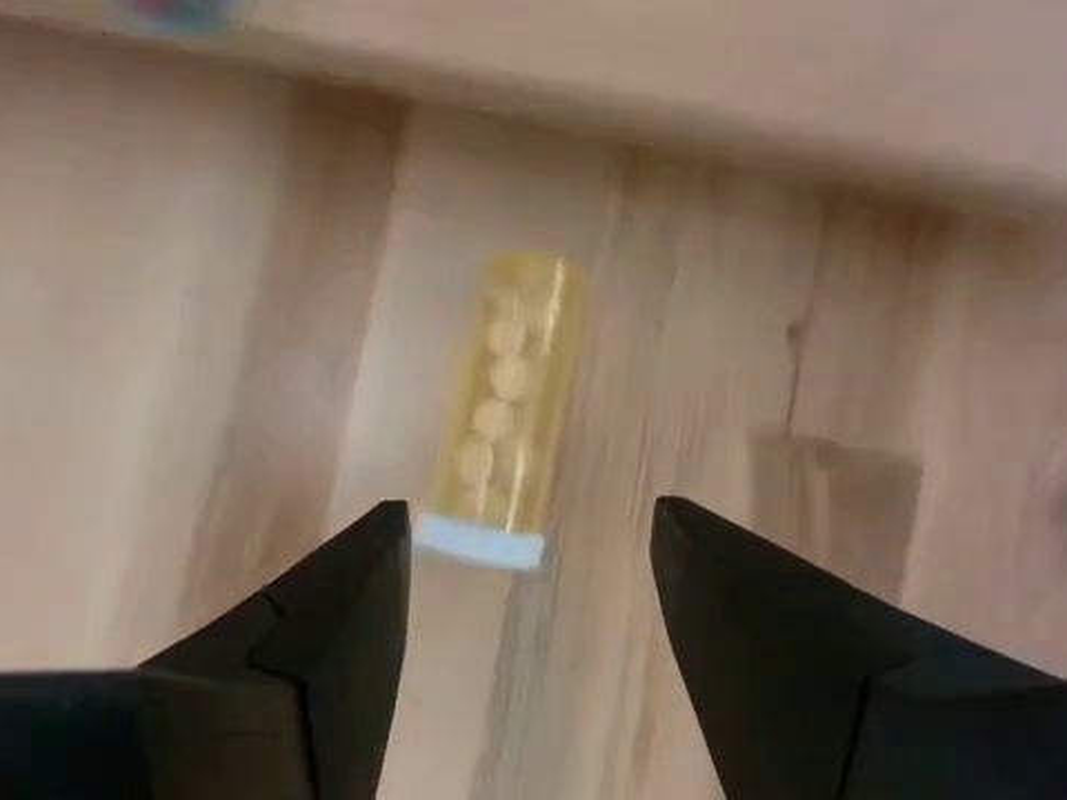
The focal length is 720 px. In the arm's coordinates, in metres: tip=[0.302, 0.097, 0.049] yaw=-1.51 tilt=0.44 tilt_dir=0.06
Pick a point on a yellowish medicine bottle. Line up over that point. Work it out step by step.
Yellowish medicine bottle: pixel (510, 390)
Where the gripper would land: (512, 514)
Error right in the picture ≈ 0.000 m
Error up in the picture ≈ 0.027 m
Picture right, in the arm's axes = (cos(yaw), sin(yaw)) = (cos(-1.51), sin(-1.51)) = (0.061, -0.998)
Picture up, in the arm's axes = (-sin(yaw), cos(yaw)) = (0.998, 0.061)
Move = error right * picture right + error up * picture up = 0.000 * (0.061, -0.998) + 0.027 * (0.998, 0.061) = (0.027, 0.002) m
Goal = tip + move = (0.302, 0.097) + (0.027, 0.002) = (0.329, 0.099) m
Length of the move = sqrt(0.027^2 + 0.002^2) = 0.027 m
Lined up already (within 0.02 m)? 0.027 >= 0.02, so no
